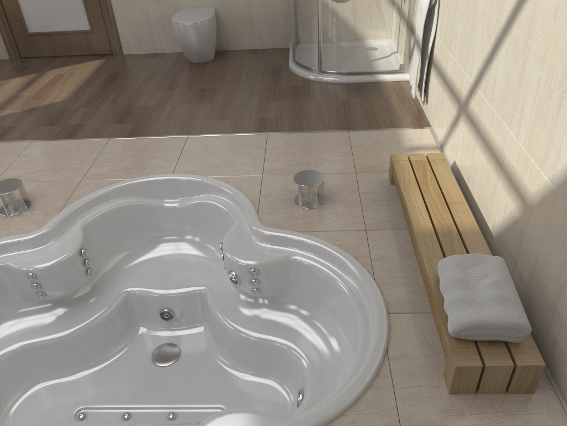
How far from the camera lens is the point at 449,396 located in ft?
4.98

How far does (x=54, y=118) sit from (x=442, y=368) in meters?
3.00

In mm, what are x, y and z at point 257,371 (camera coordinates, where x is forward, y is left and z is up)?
(2357, 126, -759)

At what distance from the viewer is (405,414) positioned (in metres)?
1.48

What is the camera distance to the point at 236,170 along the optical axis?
2.71 metres

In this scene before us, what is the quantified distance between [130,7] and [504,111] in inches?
138

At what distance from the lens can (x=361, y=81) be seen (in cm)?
366

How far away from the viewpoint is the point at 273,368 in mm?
2315

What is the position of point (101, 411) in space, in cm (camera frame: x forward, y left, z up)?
(227, 84, -92)

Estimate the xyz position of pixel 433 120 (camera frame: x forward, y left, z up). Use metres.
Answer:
(2.96, -0.90, 0.56)

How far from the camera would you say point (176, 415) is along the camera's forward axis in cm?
223

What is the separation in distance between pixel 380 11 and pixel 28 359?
3000 millimetres

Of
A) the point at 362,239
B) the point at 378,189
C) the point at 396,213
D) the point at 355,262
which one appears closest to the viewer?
the point at 355,262

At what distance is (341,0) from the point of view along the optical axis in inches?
133

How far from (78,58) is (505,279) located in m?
4.20

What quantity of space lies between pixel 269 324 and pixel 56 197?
1297mm

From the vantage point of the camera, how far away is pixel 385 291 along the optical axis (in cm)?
190

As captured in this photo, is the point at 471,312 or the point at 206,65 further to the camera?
the point at 206,65

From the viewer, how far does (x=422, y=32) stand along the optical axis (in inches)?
112

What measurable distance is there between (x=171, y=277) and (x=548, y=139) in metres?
1.86

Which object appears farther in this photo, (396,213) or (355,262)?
(396,213)

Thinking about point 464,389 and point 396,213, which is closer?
point 464,389

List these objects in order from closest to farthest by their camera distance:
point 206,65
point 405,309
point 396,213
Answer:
point 405,309 < point 396,213 < point 206,65
